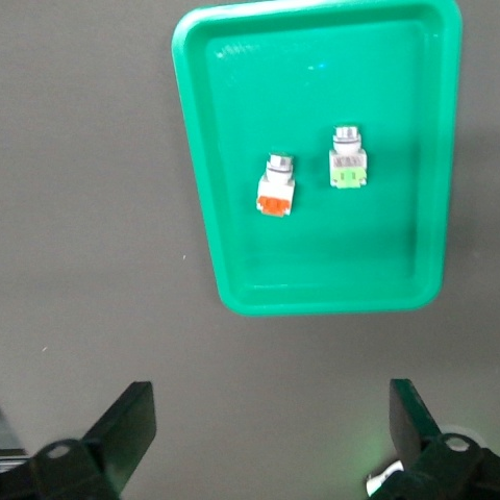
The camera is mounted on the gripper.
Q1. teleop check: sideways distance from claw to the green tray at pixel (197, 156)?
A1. Left 95 millimeters.

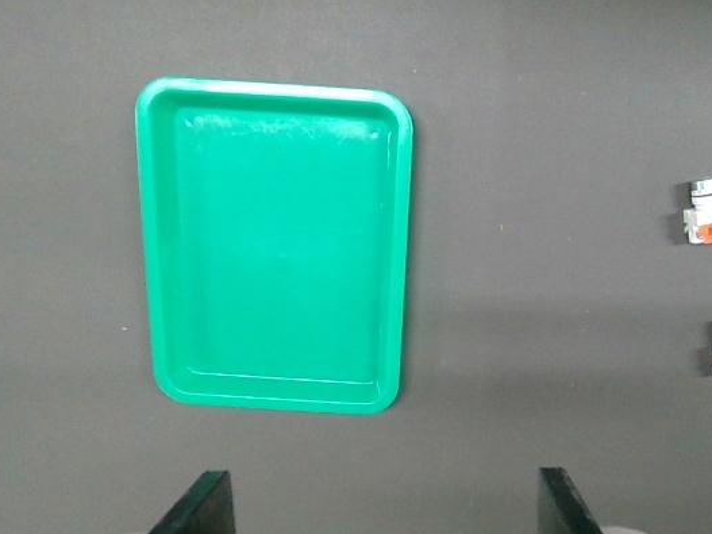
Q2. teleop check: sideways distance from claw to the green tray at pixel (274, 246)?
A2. Left 143 millimeters.

